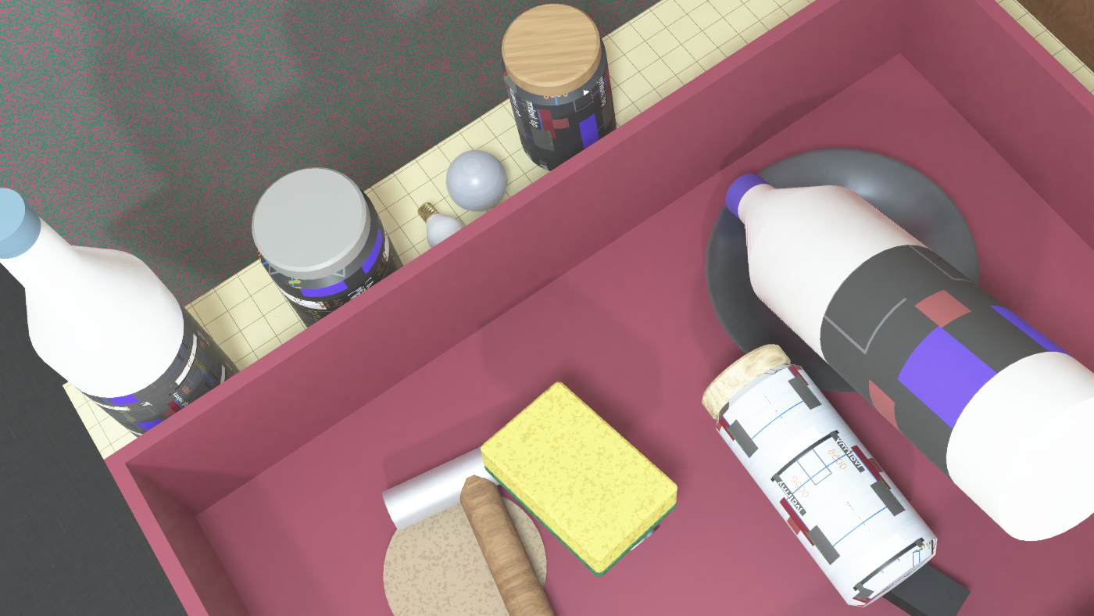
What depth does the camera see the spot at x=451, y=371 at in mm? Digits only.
933
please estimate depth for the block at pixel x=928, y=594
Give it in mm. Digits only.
816
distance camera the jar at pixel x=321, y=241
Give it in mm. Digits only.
817
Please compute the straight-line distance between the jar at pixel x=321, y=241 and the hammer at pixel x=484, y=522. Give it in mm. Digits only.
199
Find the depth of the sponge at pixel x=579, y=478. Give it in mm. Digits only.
789
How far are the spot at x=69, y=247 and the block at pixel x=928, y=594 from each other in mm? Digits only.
518
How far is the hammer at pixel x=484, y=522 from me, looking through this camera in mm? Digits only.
858
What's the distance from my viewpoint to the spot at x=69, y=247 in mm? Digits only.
715
